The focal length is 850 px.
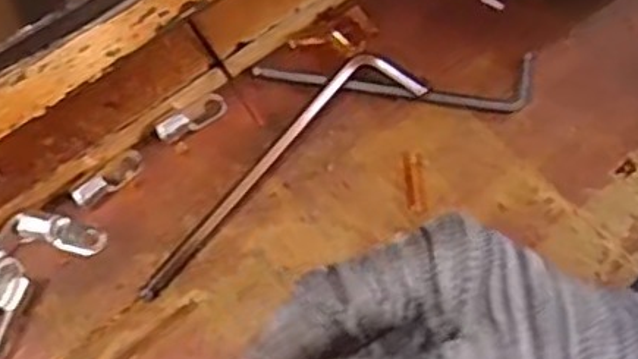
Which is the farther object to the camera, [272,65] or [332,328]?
[272,65]

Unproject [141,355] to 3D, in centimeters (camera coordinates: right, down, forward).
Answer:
(-6.7, 6.7, 32.6)

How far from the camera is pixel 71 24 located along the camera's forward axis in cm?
28.0

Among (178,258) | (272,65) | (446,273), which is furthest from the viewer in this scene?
(272,65)

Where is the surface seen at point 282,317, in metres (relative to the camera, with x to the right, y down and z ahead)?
(-0.010, 0.039, 0.243)

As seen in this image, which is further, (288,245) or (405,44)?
(405,44)

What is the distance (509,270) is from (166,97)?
0.578ft

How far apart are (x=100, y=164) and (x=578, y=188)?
19.8 centimetres

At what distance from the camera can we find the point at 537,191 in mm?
354

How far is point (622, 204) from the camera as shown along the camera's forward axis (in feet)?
1.16

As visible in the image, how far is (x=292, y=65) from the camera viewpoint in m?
0.38

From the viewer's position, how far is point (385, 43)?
15.17 inches

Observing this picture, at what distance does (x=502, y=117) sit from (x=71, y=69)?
180 millimetres

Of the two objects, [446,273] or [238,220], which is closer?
[446,273]

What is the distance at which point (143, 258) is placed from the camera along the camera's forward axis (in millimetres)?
341

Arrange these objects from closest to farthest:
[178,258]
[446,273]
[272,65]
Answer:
[446,273]
[178,258]
[272,65]

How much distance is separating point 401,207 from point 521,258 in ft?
0.36

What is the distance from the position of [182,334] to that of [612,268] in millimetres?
172

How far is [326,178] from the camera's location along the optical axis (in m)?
0.36

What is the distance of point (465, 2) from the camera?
391mm

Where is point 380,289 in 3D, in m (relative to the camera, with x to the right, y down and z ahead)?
(0.018, 0.031, 0.242)

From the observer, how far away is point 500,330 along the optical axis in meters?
0.23

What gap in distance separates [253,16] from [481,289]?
180 millimetres
